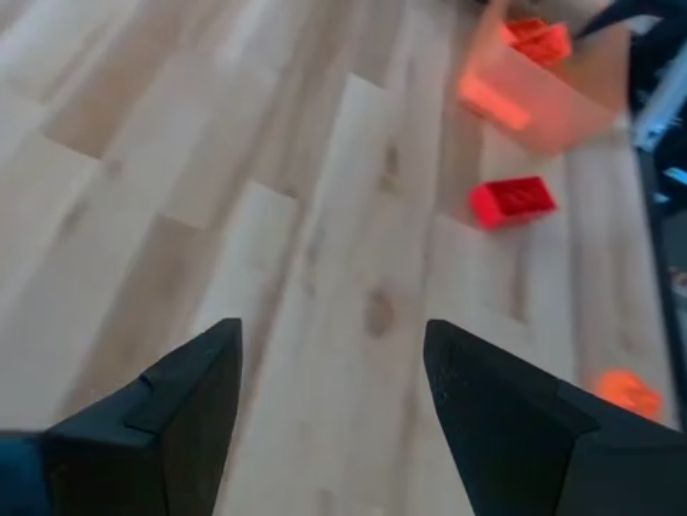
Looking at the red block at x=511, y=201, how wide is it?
Approx. 0.035 m.
